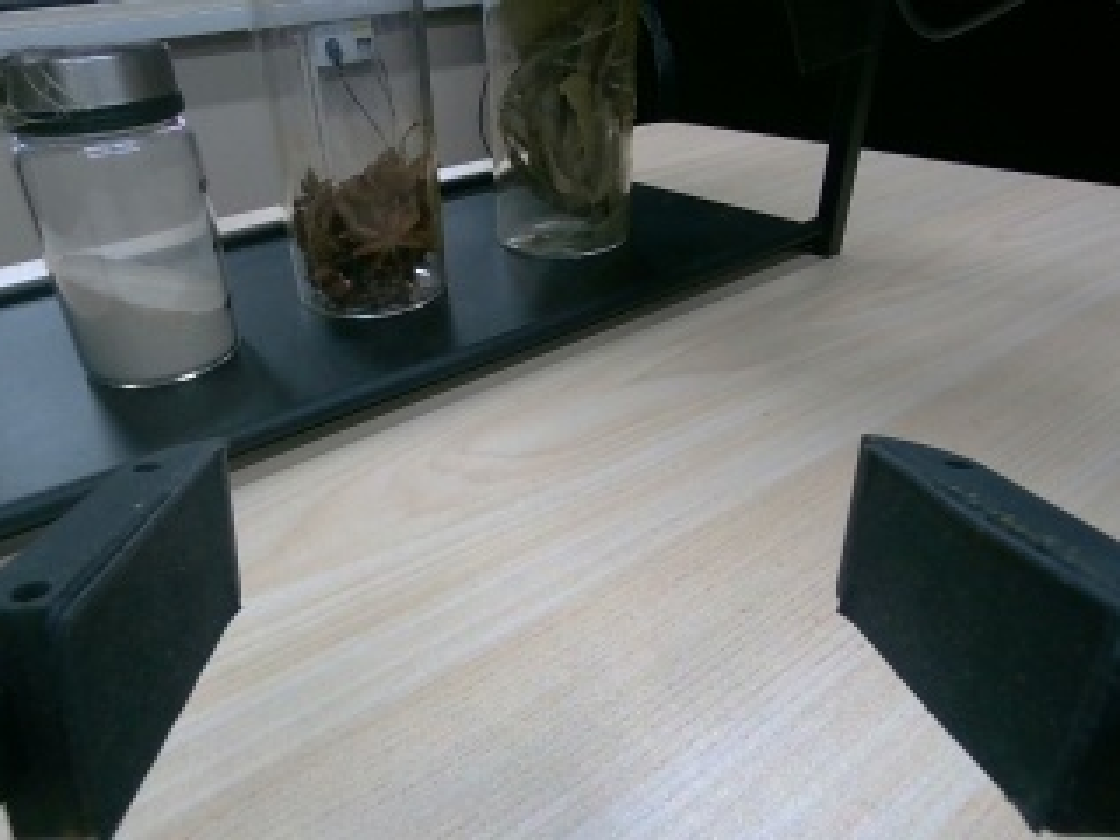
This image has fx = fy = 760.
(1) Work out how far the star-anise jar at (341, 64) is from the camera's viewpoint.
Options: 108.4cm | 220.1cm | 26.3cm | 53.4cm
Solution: 26.3cm
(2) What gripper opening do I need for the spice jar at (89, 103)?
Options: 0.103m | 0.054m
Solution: 0.054m
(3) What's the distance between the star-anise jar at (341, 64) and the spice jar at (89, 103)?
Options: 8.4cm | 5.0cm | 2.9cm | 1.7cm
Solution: 8.4cm
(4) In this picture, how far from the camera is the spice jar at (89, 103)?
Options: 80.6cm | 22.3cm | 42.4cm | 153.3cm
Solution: 22.3cm
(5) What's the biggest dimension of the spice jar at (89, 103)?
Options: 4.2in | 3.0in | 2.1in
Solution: 4.2in
